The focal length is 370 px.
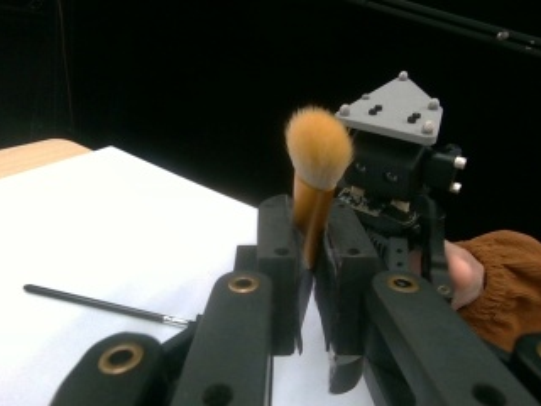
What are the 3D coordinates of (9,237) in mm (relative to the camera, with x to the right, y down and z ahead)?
(-242, 32, 336)

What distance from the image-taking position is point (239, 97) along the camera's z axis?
1.066 metres

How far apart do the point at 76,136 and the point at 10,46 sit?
0.360m

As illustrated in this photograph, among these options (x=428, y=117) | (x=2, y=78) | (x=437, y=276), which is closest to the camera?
(x=437, y=276)

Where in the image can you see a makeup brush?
(318, 153)

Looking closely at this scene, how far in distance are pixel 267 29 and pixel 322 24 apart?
5.69 inches

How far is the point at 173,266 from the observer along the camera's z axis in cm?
36.5

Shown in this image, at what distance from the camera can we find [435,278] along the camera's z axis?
0.182m

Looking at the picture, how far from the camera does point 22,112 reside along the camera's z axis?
1.214m

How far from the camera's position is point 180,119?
116.2 centimetres

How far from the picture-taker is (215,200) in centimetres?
51.2

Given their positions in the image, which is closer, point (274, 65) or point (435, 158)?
point (435, 158)

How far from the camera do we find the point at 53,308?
0.928 ft

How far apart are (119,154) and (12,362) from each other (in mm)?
365

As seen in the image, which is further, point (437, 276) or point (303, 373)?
point (303, 373)

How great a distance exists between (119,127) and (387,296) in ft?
4.434

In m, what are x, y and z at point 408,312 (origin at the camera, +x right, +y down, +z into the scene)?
(0.024, 0.019, 0.063)

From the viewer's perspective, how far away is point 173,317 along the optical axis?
12.17 inches
